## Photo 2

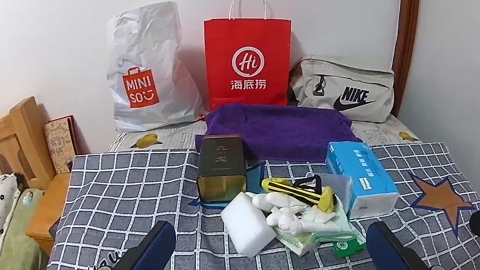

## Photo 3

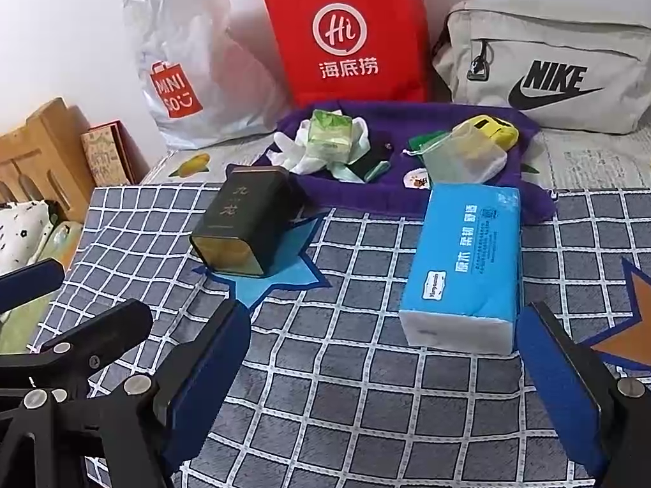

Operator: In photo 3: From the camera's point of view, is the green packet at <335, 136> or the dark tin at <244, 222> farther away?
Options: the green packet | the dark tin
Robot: the green packet
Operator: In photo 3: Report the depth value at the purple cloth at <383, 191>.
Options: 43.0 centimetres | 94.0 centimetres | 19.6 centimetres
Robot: 43.0 centimetres
